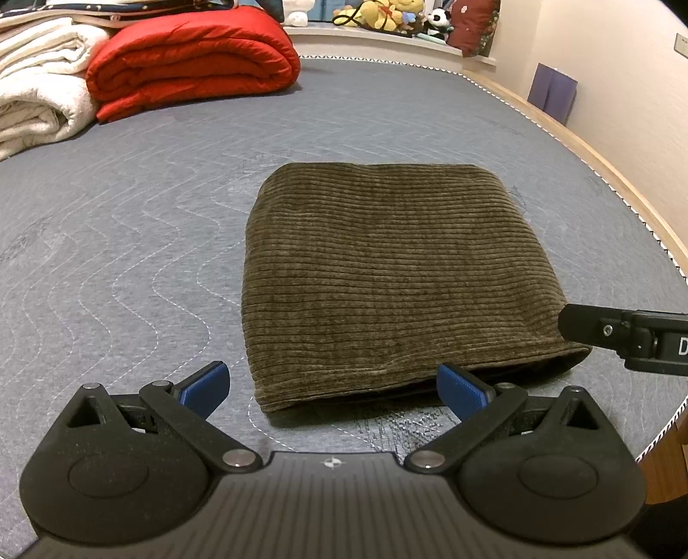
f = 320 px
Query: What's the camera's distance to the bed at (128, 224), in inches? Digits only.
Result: 13.5
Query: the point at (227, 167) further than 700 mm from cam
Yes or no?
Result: no
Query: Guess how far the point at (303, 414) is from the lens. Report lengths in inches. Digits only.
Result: 8.0
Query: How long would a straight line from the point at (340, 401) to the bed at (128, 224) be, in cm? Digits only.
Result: 34.4
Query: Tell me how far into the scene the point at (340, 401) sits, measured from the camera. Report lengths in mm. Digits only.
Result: 201
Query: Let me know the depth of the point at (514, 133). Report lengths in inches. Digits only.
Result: 27.2
